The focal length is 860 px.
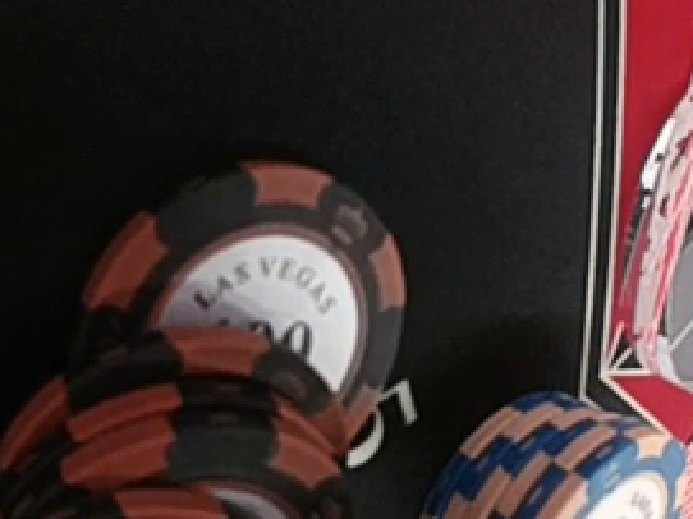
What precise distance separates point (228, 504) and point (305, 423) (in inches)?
0.48

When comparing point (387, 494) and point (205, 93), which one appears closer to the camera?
point (205, 93)

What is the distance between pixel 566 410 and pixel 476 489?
0.02m

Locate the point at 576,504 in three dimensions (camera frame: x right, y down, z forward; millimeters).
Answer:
(30, 32, 108)

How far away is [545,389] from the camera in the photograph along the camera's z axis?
0.424 feet

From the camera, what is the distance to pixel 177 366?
0.08m

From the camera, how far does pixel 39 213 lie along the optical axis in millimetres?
74

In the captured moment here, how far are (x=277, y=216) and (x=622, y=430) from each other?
0.199 feet

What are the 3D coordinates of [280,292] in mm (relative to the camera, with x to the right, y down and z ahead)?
(-7, 3, 89)

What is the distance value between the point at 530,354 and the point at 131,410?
68 millimetres

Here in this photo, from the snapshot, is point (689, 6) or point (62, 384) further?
point (689, 6)

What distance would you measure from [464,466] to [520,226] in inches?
1.36

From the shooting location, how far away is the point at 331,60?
8.8 cm

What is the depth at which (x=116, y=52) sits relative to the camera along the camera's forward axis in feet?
0.24

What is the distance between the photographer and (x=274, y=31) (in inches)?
3.27

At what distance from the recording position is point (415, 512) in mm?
119

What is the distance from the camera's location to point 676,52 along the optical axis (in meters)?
0.12

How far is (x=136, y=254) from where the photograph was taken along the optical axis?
7.8cm

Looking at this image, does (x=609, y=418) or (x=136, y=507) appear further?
(x=609, y=418)

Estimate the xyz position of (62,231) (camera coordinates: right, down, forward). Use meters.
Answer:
(-0.026, -0.003, 0.076)
